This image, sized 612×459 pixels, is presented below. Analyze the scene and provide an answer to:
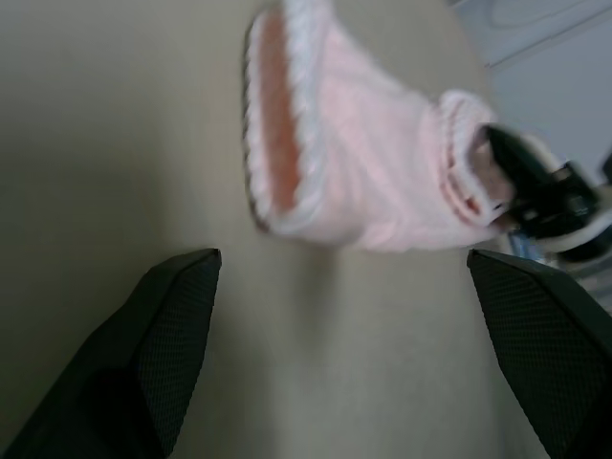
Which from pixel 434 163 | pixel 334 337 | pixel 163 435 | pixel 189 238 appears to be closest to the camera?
pixel 163 435

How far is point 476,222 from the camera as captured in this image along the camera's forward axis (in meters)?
0.269

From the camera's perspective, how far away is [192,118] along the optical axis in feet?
0.350

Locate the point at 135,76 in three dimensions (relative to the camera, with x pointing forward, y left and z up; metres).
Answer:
(0.095, 0.043, 0.039)

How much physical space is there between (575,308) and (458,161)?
0.699 feet

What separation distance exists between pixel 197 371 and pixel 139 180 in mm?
47

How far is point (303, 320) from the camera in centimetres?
12.9

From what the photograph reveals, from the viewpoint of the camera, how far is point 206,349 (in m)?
0.091

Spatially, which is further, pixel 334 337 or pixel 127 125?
pixel 334 337

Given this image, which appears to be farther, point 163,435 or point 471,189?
point 471,189

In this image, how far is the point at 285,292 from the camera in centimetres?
12.4

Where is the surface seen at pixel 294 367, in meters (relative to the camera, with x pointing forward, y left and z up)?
(0.119, 0.004, -0.043)

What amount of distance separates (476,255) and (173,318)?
0.077 metres

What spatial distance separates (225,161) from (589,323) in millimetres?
95

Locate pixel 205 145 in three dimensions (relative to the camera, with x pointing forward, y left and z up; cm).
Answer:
(10.8, 2.9, 2.5)

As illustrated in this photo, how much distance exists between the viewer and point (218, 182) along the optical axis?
0.109 m

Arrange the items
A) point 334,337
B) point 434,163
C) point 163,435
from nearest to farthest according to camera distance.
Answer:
point 163,435
point 334,337
point 434,163

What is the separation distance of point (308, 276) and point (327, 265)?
0.015 m

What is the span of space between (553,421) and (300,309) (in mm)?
77

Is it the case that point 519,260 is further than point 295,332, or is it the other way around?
point 295,332

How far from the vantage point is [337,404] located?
0.132 meters

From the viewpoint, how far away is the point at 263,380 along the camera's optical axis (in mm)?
106

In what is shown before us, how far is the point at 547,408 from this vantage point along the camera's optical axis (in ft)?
0.230
